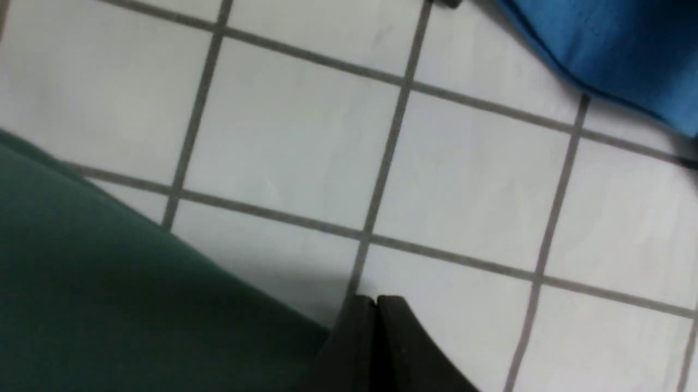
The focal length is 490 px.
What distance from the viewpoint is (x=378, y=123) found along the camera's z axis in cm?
13.2

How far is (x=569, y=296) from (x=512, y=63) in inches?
2.58

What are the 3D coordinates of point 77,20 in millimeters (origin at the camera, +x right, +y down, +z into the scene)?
(-71, -47, 126)

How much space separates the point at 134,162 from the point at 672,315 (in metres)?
0.152

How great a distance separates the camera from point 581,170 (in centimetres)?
13.7

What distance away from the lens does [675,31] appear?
0.436 feet

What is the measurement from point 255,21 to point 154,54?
0.090ft

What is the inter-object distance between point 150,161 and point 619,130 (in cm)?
12.7

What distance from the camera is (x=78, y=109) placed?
0.126m

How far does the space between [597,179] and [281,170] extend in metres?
0.086

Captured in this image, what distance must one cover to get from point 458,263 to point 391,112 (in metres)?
0.044

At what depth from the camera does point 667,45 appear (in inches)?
5.28

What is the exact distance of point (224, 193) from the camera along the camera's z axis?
0.419ft

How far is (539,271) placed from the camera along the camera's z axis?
135mm

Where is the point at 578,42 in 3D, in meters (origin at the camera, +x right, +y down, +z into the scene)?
(0.061, -0.045, 0.138)

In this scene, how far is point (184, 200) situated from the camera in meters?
0.128

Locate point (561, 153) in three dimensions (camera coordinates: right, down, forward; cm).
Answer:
(5.5, -1.4, 13.6)

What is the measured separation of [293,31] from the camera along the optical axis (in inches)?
5.10
